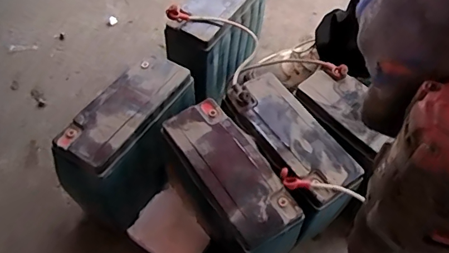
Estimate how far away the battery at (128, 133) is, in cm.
57.2
